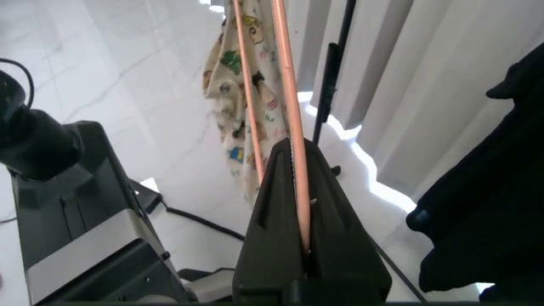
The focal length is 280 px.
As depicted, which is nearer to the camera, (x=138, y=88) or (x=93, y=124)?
(x=93, y=124)

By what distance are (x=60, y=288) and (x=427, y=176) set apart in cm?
118.8

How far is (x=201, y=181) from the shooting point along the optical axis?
4.316ft

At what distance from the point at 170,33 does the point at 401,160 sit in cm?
181.7

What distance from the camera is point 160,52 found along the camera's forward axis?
6.255 feet

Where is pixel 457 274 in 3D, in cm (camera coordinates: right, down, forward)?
(42.0, 27.5, 61.3)

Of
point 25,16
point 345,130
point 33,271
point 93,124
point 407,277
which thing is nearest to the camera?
point 33,271

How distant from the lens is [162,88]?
1698 mm

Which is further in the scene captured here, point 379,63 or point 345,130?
point 345,130

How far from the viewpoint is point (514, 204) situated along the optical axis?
48.6 cm

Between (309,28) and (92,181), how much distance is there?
118.5cm

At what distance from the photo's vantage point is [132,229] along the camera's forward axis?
0.361 metres

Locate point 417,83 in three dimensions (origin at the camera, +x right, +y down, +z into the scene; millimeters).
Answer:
(513, -242, 958)

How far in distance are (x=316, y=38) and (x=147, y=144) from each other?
1.012 meters

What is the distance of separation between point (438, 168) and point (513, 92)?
1.842 ft

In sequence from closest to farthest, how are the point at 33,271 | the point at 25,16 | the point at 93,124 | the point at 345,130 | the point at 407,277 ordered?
the point at 33,271, the point at 93,124, the point at 407,277, the point at 345,130, the point at 25,16

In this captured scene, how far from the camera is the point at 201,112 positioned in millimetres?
1583

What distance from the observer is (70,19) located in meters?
2.176

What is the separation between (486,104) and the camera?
32.14 inches

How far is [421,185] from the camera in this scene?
1155 millimetres

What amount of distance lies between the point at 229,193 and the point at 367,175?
65.8 cm

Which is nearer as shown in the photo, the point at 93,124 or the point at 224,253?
the point at 93,124

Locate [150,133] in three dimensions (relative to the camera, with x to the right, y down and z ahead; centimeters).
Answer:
(-65.5, -10.4, 148.5)
